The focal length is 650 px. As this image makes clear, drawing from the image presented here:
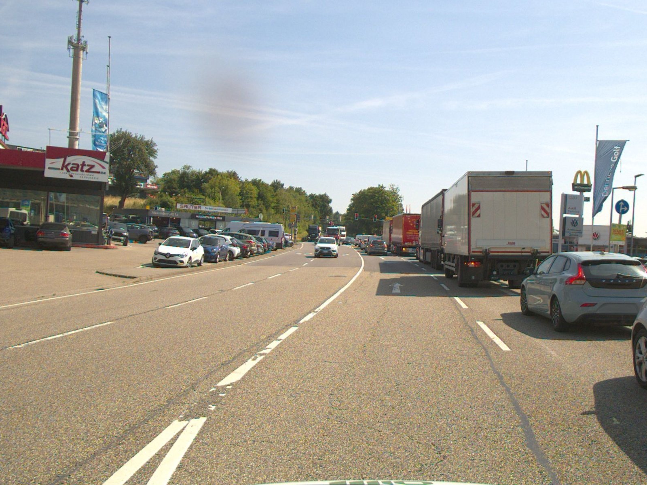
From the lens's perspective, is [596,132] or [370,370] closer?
[370,370]

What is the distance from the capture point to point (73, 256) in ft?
108

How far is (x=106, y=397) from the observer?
20.9ft

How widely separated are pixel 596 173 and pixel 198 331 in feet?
96.9

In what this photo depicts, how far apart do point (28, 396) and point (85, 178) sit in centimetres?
2978

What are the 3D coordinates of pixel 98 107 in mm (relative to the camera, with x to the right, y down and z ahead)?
(-13166, -7511, 38603)

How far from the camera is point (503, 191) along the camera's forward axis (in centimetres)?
2007

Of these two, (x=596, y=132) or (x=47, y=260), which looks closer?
(x=47, y=260)

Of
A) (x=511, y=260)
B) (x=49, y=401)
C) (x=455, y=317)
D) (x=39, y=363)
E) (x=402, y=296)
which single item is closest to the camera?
(x=49, y=401)

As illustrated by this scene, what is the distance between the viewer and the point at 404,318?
1323 cm

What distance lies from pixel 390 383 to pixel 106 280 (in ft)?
59.3

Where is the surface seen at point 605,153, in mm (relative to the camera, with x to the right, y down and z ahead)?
(15185, -4574, 34574)

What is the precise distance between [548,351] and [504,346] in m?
0.62

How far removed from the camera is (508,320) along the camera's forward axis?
42.8 ft

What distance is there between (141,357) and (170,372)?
1.28m

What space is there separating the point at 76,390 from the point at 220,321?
18.9ft

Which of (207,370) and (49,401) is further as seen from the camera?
(207,370)

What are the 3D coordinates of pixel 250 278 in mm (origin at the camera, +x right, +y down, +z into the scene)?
(-2922, 1387, 26519)

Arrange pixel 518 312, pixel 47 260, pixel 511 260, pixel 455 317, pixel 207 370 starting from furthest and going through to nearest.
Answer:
pixel 47 260 > pixel 511 260 > pixel 518 312 > pixel 455 317 > pixel 207 370

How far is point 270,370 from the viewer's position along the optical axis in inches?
308

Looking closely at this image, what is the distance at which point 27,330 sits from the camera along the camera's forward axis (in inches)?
437

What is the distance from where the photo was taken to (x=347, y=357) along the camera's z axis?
8.75m

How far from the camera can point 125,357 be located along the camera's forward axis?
8551mm
